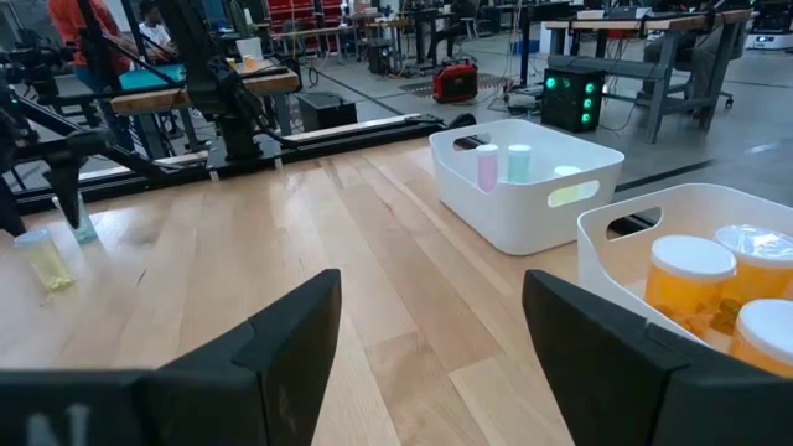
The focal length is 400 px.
What distance lies between the round white cap seen at (761,245) and the tips of the gripper?
(A) 40.1 cm (B) 27.5 cm
B
What lateral offset separates the white bin seen at (511,214) from the gripper's fingertips?
(A) 9.6 cm left (B) 9.6 cm right
B
Tell me the along-axis distance from the gripper's tips to the white bin seen at (511,214).
(A) 14.8 cm (B) 8.6 cm (C) 25.6 cm
C
